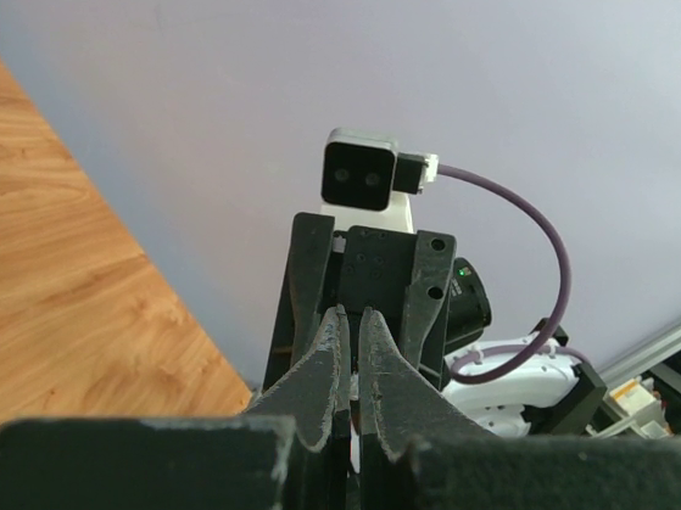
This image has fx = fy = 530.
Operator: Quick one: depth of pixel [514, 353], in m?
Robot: 0.475 m
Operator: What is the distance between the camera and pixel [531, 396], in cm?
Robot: 49.6 cm
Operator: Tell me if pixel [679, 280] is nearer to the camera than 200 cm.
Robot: Yes
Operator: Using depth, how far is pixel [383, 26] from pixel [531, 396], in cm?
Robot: 52.3 cm
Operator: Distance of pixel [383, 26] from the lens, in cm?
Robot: 72.7 cm
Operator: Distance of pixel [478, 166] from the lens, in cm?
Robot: 75.3 cm
